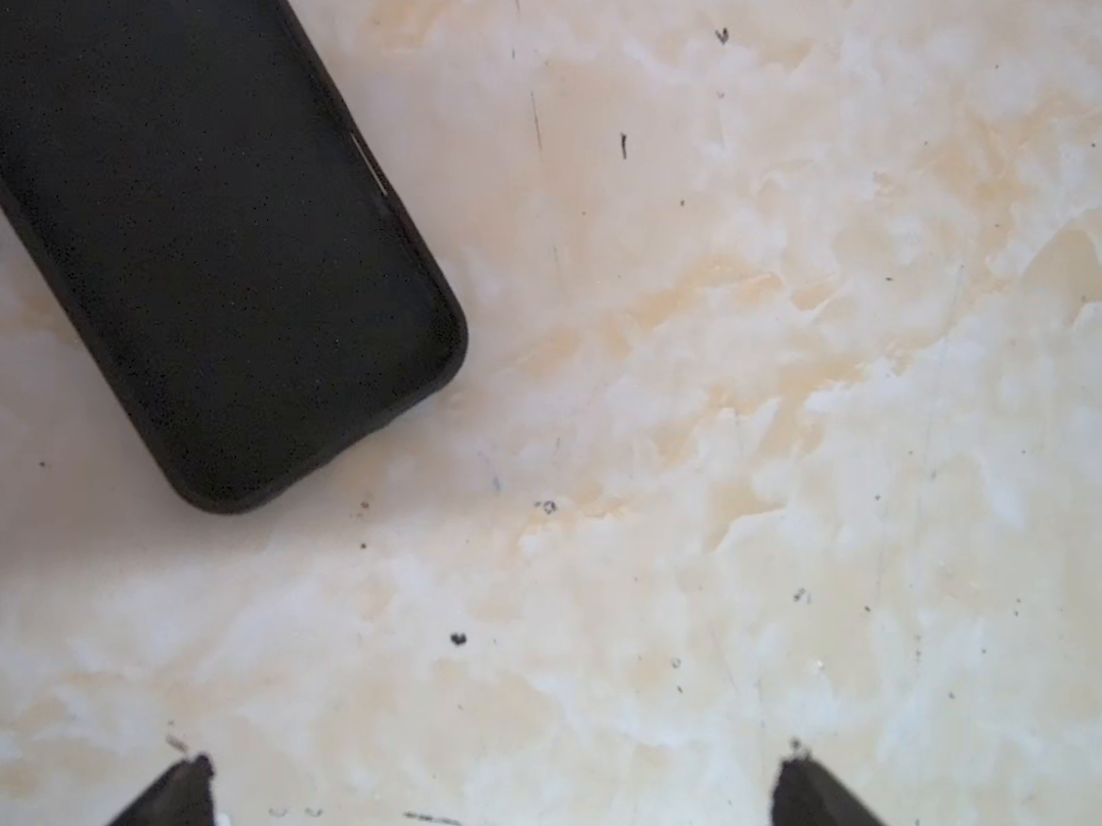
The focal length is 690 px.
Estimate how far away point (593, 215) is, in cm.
18.7
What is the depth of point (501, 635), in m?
0.170
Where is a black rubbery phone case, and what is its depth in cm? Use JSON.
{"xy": [142, 107], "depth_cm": 15.7}
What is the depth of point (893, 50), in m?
0.219
